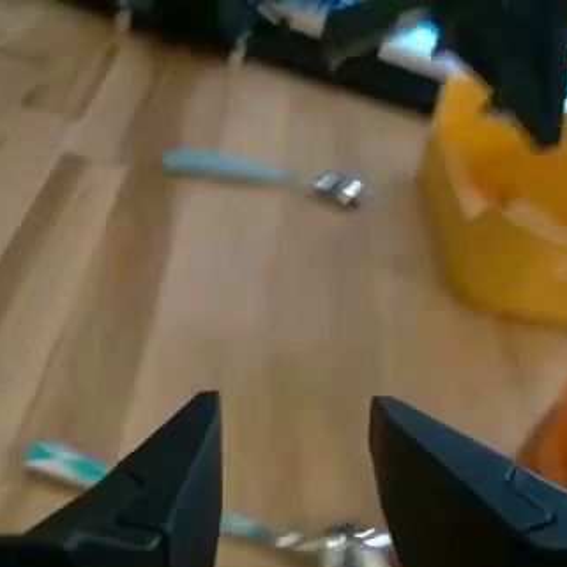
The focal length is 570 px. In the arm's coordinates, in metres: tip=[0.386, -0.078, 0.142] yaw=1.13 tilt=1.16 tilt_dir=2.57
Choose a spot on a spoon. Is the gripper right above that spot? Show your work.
Spoon: at (350, 555)
Going straight down, the gripper lands: below the image
Error right in the image: about 0.078 m
Error up in the image: about 0.039 m
Image right, in the arm's axes = (cos(yaw), sin(yaw)) = (cos(1.13), sin(1.13)) = (0.427, 0.904)
Image up, in the arm's axes = (-sin(yaw), cos(yaw)) = (-0.904, 0.427)
Move = error right * image right + error up * image up = 0.078 * (0.427, 0.904) + 0.039 * (-0.904, 0.427) = (-0.002, 0.087) m
Target = tip + move = (0.386, -0.078) + (-0.002, 0.087) = (0.384, 0.009) m
Distance to move = sqrt((-0.002)^2 + 0.087^2) = 0.087 m
Lined up (within 0.02 m)? 0.087 >= 0.02, so no
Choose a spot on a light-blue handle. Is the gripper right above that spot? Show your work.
Light-blue handle: at (182, 161)
Going straight down, the gripper lands: below the image
Error right in the image: about -0.027 m
Error up in the image: about 0.298 m
Image right, in the arm's axes = (cos(yaw), sin(yaw)) = (cos(1.13), sin(1.13)) = (0.427, 0.904)
Image up, in the arm's axes = (-sin(yaw), cos(yaw)) = (-0.904, 0.427)
Move = error right * image right + error up * image up = -0.027 * (0.427, 0.904) + 0.298 * (-0.904, 0.427) = (-0.281, 0.103) m
Target = tip + move = (0.386, -0.078) + (-0.281, 0.103) = (0.105, 0.025) m
Distance to move = sqrt((-0.281)^2 + 0.103^2) = 0.299 m
Lined up (within 0.02 m)? 0.299 >= 0.02, so no
